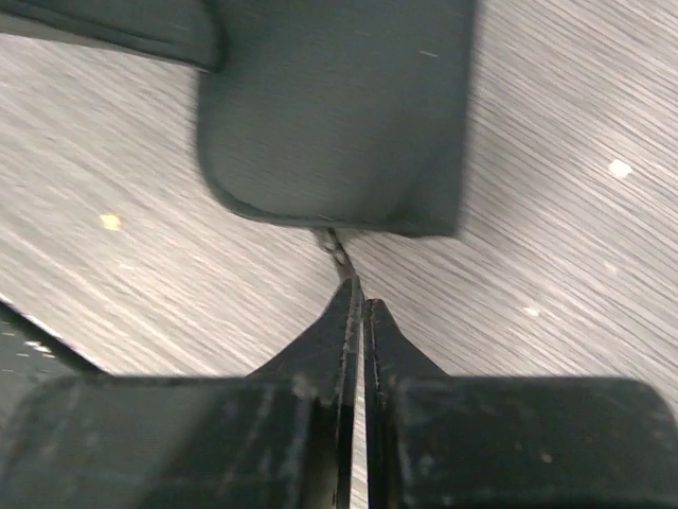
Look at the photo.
The spot at <142, 188> is at a depth of 0.197 metres.
From where the picture was taken, the spot at <389, 338> is about 0.104 metres away.
The range from the camera to the spot at <376, 37> is 0.158 metres.
From the look of it, the spot at <660, 335> is 0.167 metres from the camera.
